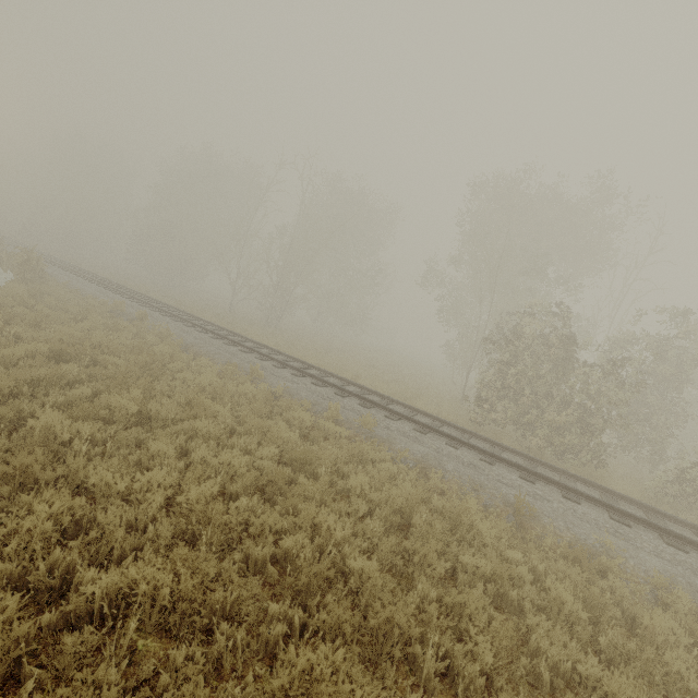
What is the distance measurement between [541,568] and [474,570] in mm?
1420

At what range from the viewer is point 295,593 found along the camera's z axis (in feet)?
13.0

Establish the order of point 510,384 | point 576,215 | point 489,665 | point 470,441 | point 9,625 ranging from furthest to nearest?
point 576,215 > point 510,384 > point 470,441 > point 489,665 > point 9,625

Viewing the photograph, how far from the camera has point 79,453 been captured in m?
5.41

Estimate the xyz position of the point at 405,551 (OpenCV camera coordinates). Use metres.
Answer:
(0.90, 3.23, 5.57)

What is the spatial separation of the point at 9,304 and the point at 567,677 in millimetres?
17416

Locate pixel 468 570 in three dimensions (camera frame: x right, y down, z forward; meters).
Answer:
(1.80, 3.34, 5.26)

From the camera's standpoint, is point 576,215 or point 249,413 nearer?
point 249,413

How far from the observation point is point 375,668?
3676mm

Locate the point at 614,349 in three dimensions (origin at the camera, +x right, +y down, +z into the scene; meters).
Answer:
(12.03, 0.02, 15.81)

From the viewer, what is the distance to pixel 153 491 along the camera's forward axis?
4.63 meters

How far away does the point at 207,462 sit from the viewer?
5.94m

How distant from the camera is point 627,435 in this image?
1469 centimetres

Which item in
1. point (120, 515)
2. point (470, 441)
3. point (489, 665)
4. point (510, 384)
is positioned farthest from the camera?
point (510, 384)

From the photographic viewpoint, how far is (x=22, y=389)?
6625 mm

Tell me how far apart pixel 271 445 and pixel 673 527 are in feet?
33.2

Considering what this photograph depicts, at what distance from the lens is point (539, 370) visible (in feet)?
47.5

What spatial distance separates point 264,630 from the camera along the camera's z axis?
3436 millimetres

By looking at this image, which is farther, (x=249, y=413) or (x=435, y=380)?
(x=435, y=380)

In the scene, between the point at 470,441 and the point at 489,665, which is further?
the point at 470,441
